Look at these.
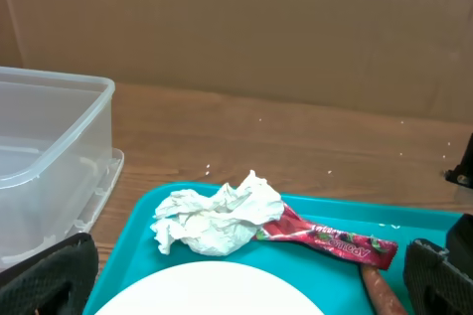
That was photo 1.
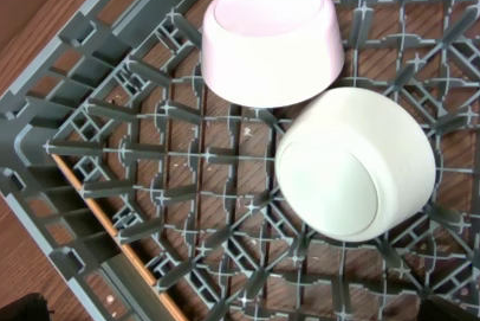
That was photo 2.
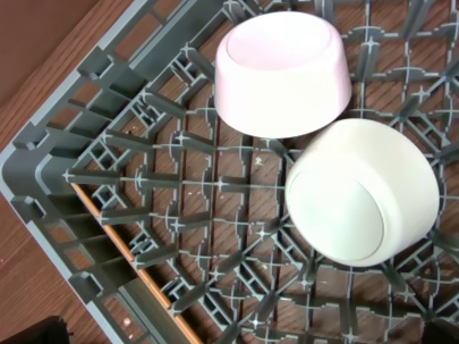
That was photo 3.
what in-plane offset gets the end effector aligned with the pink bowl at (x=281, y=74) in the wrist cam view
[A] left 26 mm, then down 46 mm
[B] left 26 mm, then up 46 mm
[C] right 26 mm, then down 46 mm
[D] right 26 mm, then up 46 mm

D

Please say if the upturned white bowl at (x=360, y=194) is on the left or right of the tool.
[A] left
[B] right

B

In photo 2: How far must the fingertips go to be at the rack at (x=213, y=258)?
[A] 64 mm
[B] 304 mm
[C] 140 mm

B

